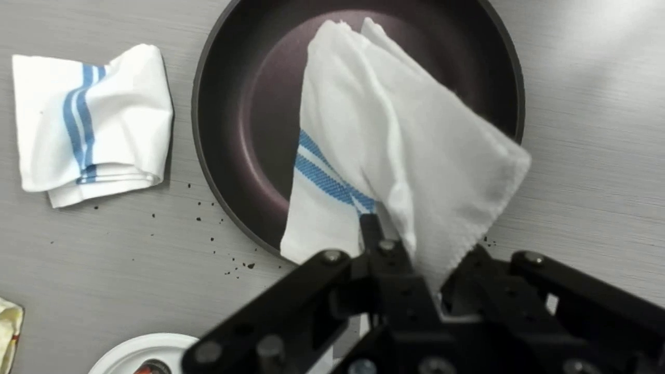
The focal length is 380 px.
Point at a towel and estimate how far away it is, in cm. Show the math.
Pixel: (93, 108)
Edges: (90, 64), (100, 195)
Span in pixels = sqrt((100 - 90)^2 + (195 - 64)^2) = 131 px
True span: about 14.2 cm
Depth = focal length * true span / span in pixels = 380 * 14.2 / 131 = 41.2 cm
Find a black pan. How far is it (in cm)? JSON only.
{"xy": [449, 31], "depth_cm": 38.9}
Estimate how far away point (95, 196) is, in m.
0.427
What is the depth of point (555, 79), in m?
0.405
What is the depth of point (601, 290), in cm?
10.9
